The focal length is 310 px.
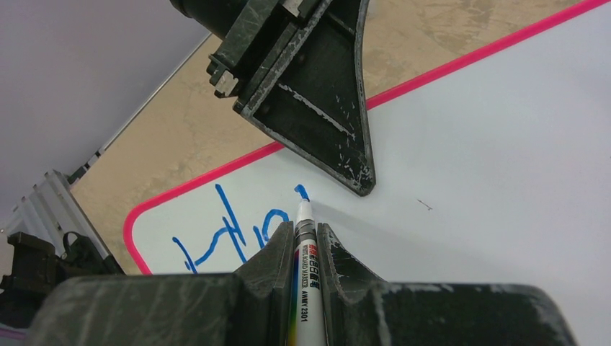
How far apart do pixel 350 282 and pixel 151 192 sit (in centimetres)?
49.4

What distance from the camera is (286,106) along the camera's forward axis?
0.153 metres

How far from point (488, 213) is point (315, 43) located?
0.136 m

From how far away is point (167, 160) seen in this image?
514 millimetres

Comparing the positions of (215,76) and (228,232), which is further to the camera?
(228,232)

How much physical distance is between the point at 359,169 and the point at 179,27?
623 mm

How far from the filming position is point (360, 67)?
15.0cm

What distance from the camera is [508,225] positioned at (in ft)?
0.591

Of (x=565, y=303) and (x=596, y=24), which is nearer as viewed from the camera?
(x=596, y=24)

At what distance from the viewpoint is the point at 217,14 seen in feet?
0.476

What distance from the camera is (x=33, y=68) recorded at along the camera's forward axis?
19.53 inches

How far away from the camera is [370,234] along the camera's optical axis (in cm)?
18.9

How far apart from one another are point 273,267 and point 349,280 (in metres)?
0.023

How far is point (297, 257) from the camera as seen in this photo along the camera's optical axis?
11.0 cm

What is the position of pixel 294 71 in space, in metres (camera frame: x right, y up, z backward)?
(-0.008, 0.050, -0.146)

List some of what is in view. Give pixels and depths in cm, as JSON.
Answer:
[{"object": "marker", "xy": [301, 288], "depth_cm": 9.3}]

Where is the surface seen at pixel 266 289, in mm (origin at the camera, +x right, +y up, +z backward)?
(-10, -26, -71)

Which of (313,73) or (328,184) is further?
(328,184)
